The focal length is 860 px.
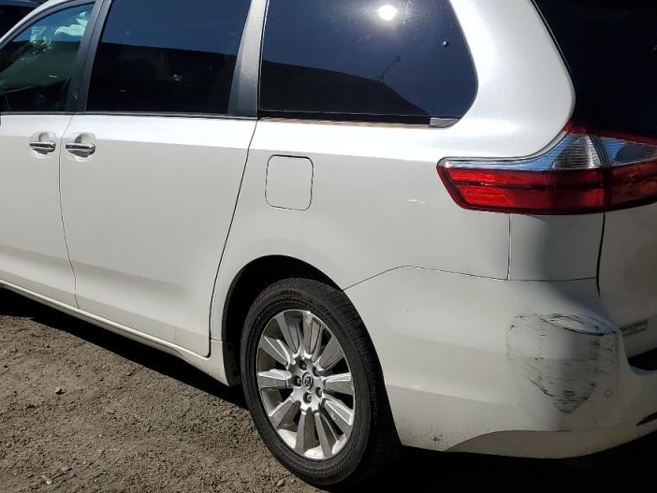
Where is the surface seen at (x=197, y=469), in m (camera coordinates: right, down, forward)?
(-0.48, 0.82, 3.30)

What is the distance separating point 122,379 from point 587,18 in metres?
2.73

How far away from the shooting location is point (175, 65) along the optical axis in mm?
3506

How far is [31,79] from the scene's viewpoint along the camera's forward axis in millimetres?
4337

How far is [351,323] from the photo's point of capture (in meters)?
2.76

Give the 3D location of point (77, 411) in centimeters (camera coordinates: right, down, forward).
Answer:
(-106, 70, 385)

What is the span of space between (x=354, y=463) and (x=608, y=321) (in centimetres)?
102

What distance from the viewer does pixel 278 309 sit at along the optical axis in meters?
3.03

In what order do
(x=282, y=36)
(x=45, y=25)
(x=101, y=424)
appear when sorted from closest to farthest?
(x=282, y=36) → (x=101, y=424) → (x=45, y=25)

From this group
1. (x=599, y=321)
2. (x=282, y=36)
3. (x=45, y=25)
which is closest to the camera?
(x=599, y=321)

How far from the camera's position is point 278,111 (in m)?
3.02

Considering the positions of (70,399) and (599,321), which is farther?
(70,399)

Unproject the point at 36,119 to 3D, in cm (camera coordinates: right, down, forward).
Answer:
(-137, -61, 417)

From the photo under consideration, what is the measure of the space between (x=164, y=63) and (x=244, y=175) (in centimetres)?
83

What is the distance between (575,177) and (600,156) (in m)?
0.10

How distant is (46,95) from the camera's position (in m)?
4.18

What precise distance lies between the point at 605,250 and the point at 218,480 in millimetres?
1671

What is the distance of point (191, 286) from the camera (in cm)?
336

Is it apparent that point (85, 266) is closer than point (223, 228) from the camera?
No

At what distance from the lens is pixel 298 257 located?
2.84 m

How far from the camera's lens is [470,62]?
2510 millimetres

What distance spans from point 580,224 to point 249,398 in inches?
59.8

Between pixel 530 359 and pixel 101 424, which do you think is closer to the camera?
pixel 530 359
